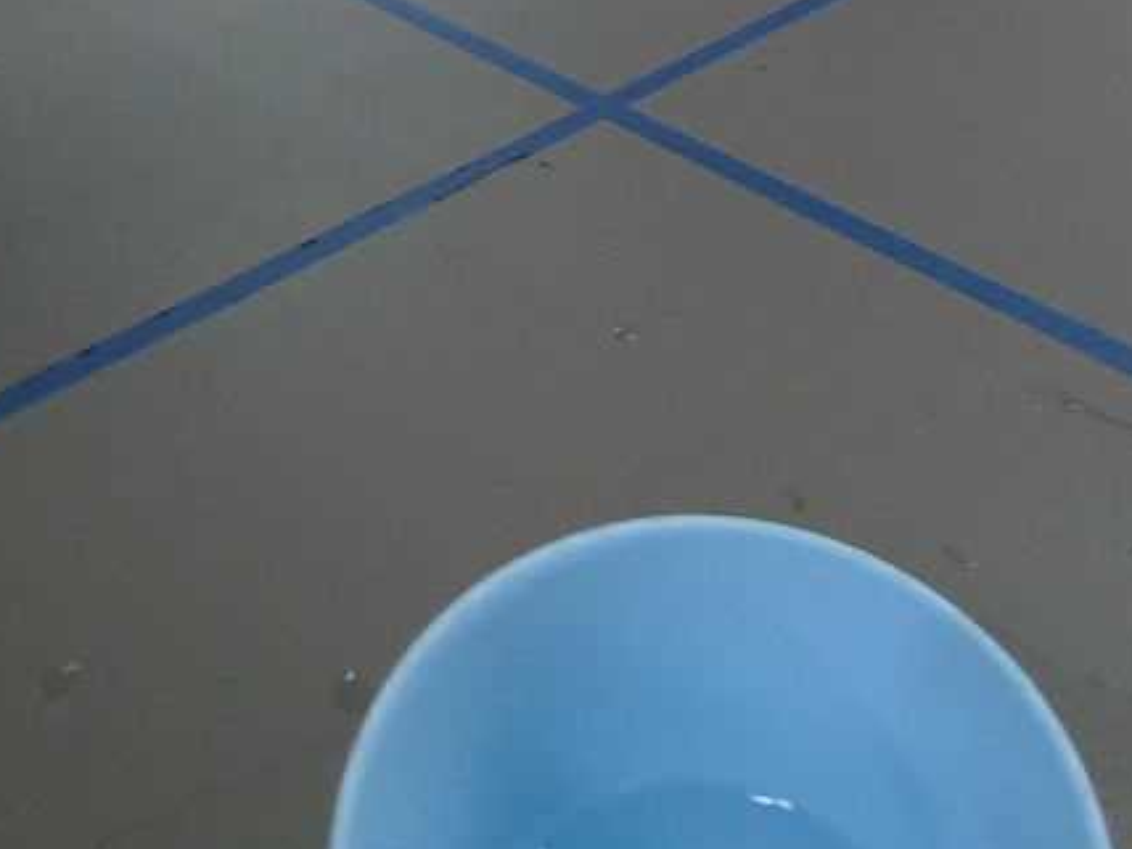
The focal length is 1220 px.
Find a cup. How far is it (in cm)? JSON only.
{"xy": [683, 715], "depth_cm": 16.4}
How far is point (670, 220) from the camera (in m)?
0.35
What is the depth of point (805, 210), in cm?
35.4
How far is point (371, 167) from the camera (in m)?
0.38
